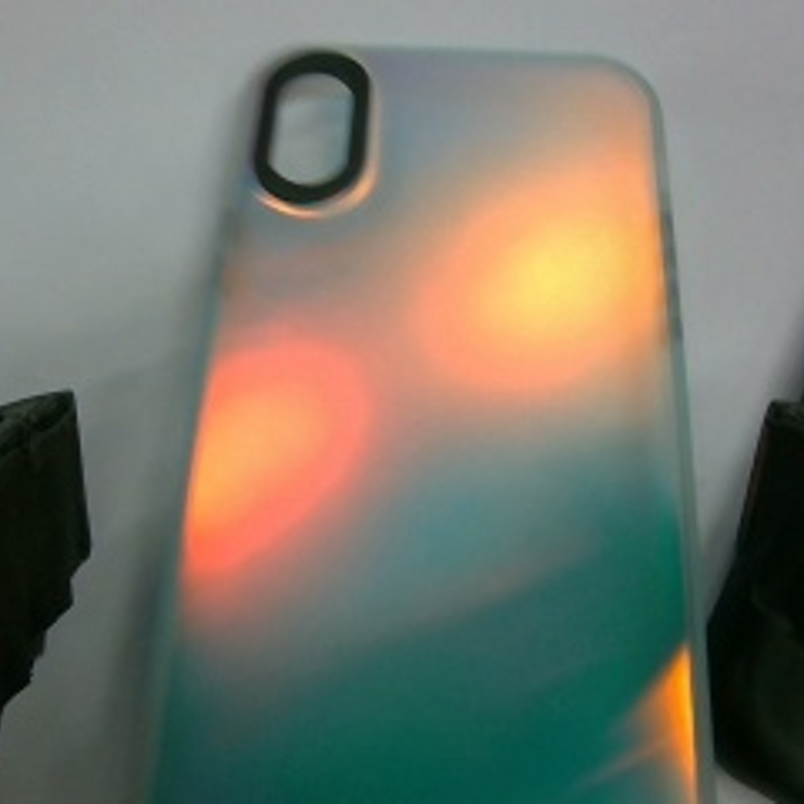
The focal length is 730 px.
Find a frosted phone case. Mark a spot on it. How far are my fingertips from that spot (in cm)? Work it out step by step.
Where the fingertips would meet: at (407, 451), depth ≈ 11.4 cm
Frosted phone case: at (430, 631), depth ≈ 9.2 cm
Ahead = object depth - fingertip depth = 9.2 - 11.4 = -2.2 cm
Right of the fingertips ≈ 0.1 cm
Down from the fingertips ≈ 2.1 cm
Straight-line distance = √(ahead² + right² + down²) = √((-2.2)² + 0.1² + 2.1²) = 3.0 cm
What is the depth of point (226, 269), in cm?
12.5
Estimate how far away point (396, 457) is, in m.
0.099
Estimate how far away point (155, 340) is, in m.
0.123
